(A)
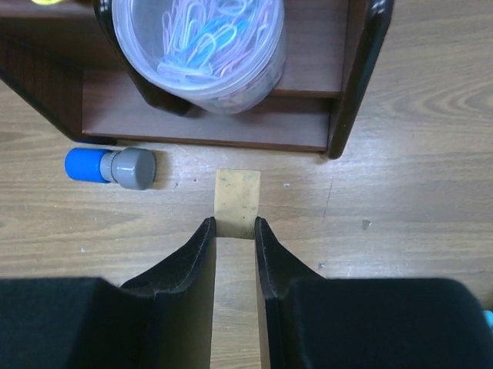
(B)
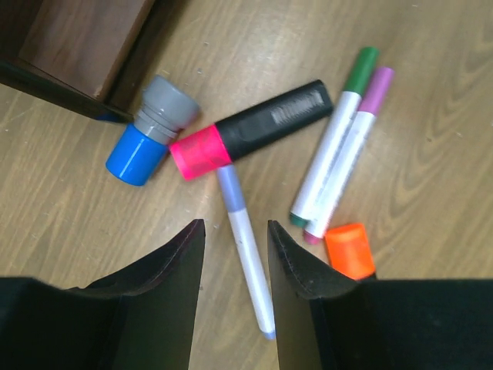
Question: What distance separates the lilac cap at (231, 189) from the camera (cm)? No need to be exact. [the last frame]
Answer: Somewhere near 20 centimeters.

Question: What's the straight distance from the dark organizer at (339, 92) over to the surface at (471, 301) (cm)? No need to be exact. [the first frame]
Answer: I get 13 centimeters.

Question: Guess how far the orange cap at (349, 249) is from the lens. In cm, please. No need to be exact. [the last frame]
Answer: The depth is 19 centimeters.

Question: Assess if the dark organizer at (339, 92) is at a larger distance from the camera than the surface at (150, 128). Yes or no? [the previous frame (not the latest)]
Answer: no

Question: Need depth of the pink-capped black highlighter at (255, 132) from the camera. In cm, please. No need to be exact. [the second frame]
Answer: Depth: 19 centimeters.

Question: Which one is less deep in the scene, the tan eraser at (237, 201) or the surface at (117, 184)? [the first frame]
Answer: I'd say the tan eraser at (237, 201).

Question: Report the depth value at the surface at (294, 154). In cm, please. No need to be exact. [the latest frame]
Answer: That's 20 centimeters.

